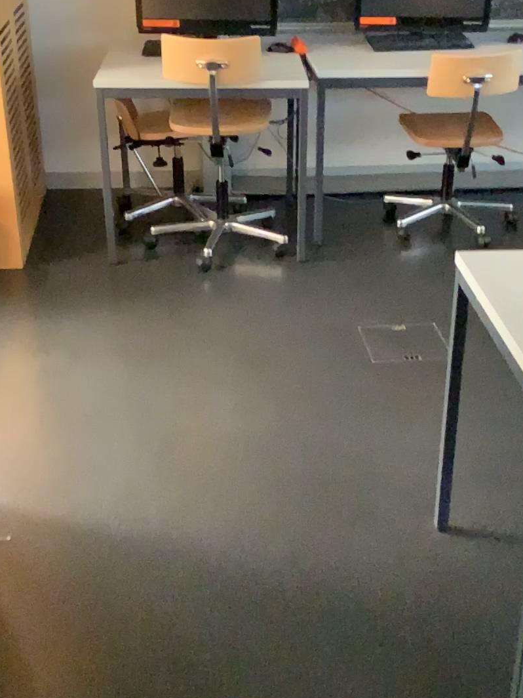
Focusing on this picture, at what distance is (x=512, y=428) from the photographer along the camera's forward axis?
106 inches

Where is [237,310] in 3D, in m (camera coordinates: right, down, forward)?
(-0.09, -0.14, 3.81)

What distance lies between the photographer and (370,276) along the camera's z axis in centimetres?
412

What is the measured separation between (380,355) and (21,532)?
1402 millimetres

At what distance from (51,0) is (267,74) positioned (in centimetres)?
127

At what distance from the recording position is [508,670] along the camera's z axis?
6.92 ft

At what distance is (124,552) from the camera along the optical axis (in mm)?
2514

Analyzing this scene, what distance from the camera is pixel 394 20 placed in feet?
14.8

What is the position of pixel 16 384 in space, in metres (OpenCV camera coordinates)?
(-0.76, 0.11, 3.27)

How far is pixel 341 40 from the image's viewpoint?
444cm

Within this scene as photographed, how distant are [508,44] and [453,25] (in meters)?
0.27

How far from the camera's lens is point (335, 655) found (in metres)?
2.19

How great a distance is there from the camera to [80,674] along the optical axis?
2148 mm

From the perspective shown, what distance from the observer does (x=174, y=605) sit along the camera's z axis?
2340 mm

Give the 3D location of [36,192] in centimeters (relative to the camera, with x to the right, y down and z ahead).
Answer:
(-96, -67, 448)

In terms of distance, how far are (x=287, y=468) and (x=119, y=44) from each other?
2.83m

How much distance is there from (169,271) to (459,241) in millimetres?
1275
